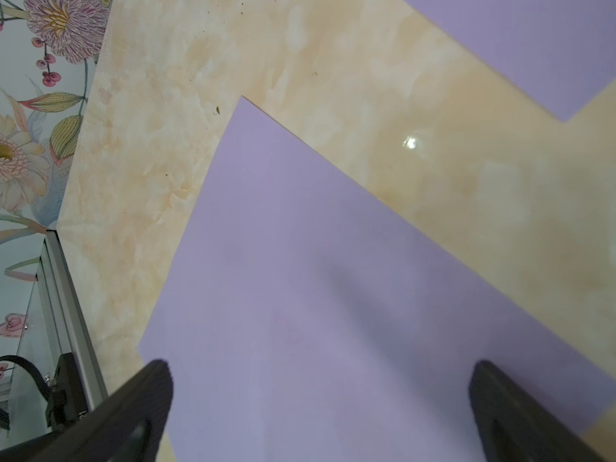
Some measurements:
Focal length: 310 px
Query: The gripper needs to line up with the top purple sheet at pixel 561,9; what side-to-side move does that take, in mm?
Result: right 71 mm
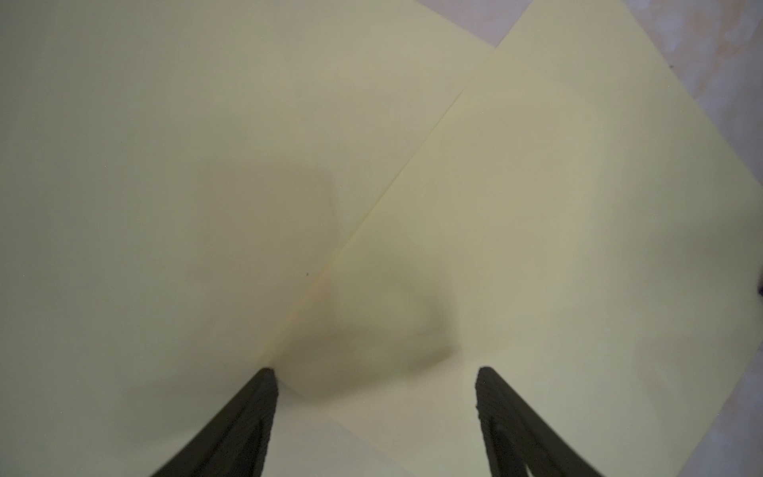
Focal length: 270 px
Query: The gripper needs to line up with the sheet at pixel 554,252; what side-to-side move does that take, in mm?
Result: right 75 mm
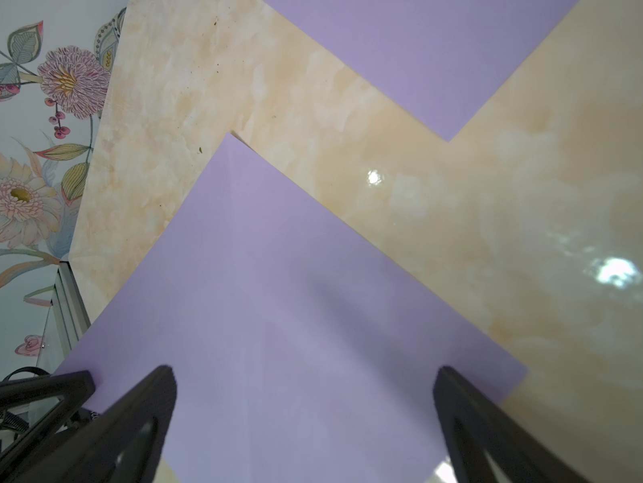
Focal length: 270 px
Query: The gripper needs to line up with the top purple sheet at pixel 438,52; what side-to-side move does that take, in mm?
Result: right 55 mm
